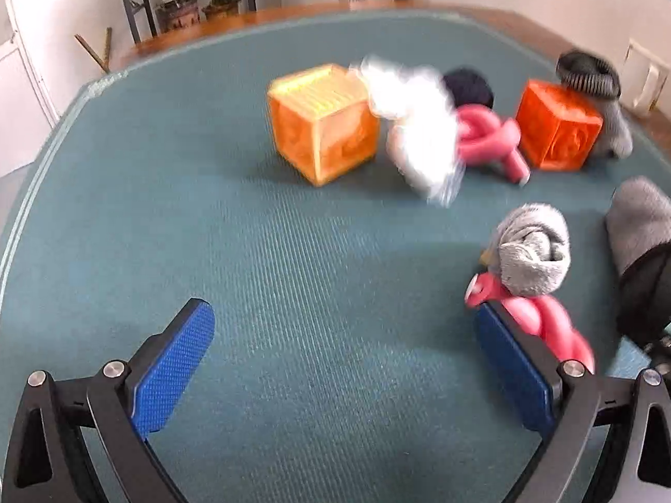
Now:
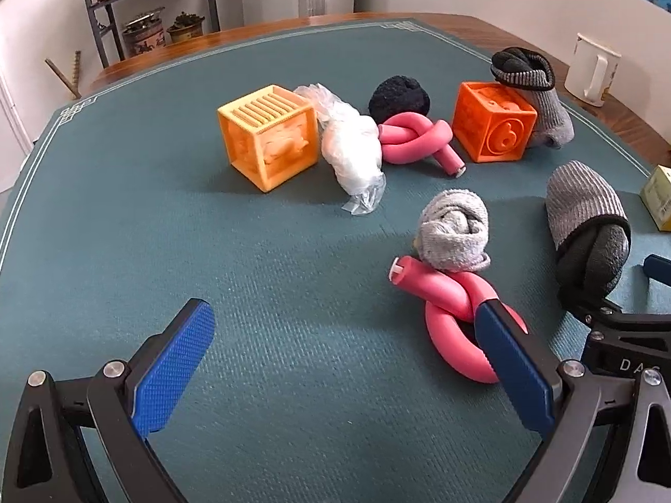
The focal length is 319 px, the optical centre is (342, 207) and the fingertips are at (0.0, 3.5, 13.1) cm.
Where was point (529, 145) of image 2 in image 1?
[590, 155]
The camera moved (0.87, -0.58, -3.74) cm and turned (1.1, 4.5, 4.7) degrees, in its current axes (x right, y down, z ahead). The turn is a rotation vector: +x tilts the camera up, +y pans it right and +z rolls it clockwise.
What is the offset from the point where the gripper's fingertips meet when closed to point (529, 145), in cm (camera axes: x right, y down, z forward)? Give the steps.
Match in image 1: (590, 155)
Lens distortion: too large to triangulate
Depth by eye ≈ 24.9 cm
Right of the camera ≈ 16.9 cm
Down from the camera ≈ -5.6 cm
From the fingertips = (right, down, depth) - fingertips = (16.9, -5.6, 24.9) - (0.0, 3.5, 13.1) = (16.9, -9.1, 11.8) cm
Between the fingers? no
